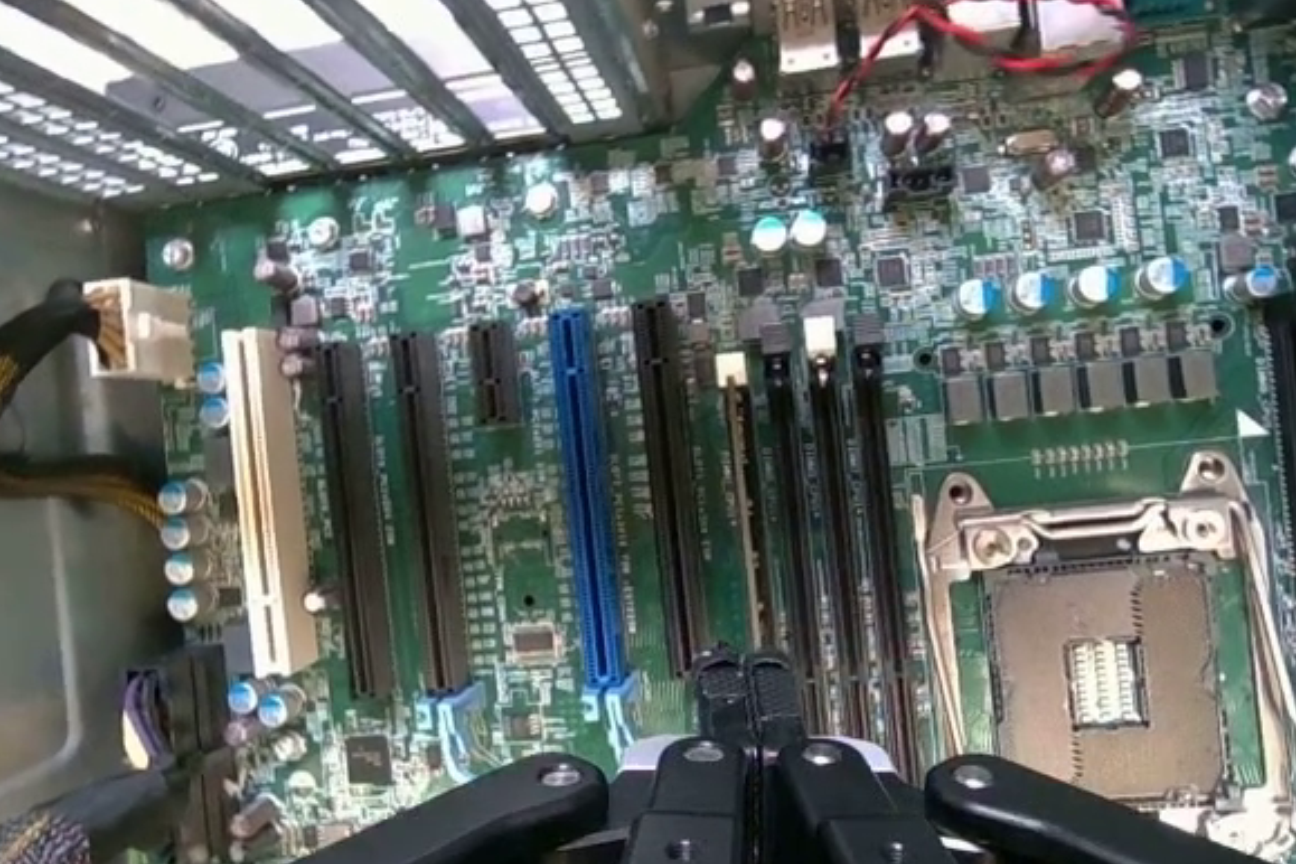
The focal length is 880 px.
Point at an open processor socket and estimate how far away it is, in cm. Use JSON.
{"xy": [1102, 674], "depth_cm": 20.2}
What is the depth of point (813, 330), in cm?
19.3
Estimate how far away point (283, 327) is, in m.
0.221
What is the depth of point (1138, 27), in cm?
20.1
